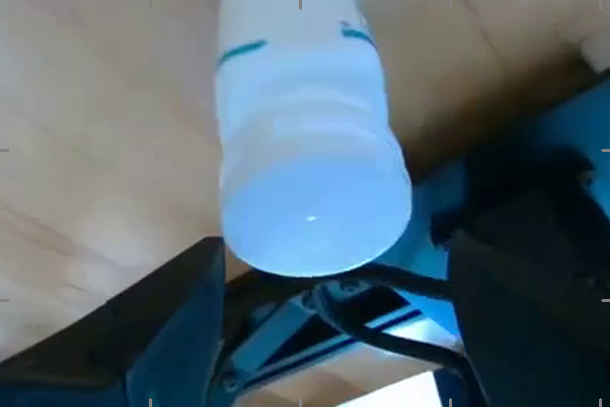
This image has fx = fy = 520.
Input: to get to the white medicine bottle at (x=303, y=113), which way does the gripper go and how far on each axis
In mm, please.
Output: left: 9 millimeters, up: 32 millimeters, forward: 2 millimeters
